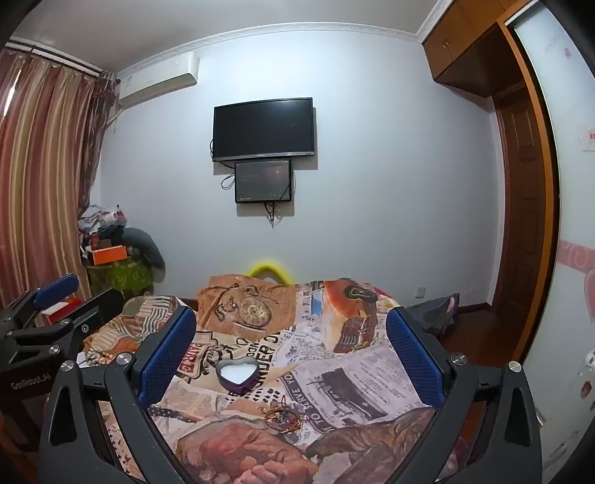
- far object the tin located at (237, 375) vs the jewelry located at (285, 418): tin
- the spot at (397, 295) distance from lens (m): 1.688
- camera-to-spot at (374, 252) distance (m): 1.638
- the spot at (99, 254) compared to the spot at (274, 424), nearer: spot at (274, 424)
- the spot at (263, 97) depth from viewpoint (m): 1.485
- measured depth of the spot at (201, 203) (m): 1.639
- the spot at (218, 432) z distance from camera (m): 0.250
